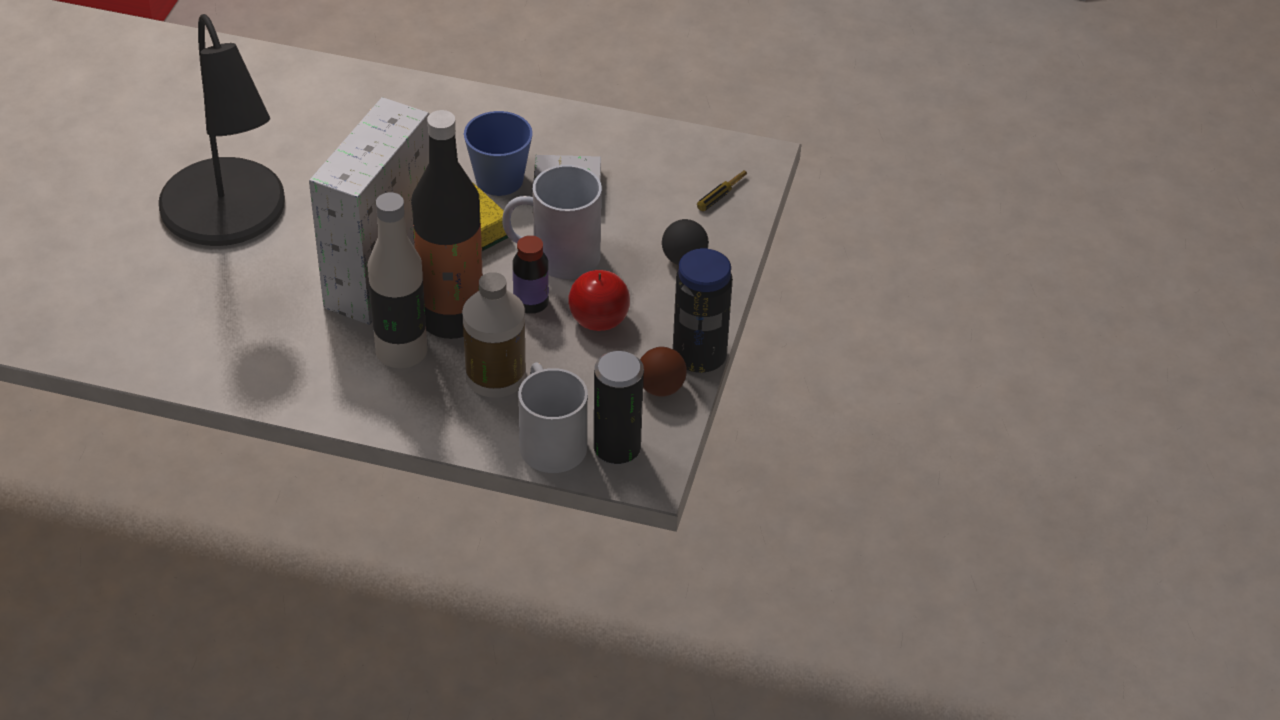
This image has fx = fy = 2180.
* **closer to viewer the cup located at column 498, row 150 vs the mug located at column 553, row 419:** the mug
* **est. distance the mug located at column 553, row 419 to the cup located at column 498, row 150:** 0.5 m
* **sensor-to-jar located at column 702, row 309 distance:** 2.4 m
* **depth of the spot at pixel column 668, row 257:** 2.6 m
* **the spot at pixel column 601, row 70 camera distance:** 4.1 m
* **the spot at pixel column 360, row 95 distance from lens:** 2.8 m
